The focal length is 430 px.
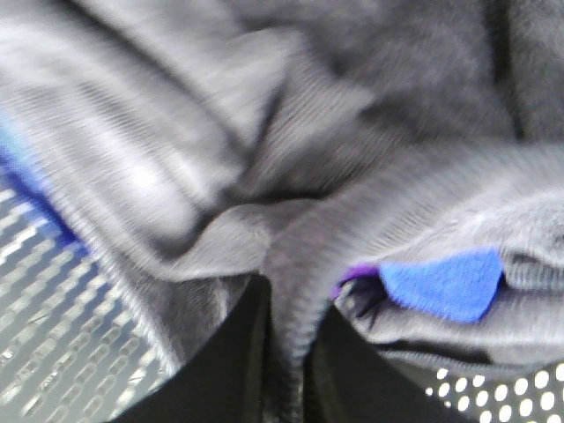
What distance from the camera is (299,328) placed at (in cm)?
9.1

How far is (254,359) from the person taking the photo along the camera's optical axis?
0.252 ft

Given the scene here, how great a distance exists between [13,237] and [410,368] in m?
0.22

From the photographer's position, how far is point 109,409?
19.0 centimetres

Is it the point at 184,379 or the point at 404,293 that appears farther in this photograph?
the point at 404,293

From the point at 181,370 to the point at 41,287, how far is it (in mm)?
161

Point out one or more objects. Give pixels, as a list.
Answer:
- towel (292,132)

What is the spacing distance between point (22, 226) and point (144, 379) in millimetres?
95

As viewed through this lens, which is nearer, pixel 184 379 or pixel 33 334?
pixel 184 379

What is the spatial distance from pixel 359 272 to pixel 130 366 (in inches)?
5.00

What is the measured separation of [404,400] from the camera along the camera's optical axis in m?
0.06

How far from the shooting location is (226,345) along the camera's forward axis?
0.268ft

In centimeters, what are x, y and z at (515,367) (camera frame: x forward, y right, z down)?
(20.3, 10.8, 8.1)

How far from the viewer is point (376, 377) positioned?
0.07 metres

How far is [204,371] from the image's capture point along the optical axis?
7.3 centimetres

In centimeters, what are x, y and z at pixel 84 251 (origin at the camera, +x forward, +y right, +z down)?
(22.5, -10.1, 3.1)

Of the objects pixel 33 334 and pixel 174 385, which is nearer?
pixel 174 385

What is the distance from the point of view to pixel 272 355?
8.9 cm
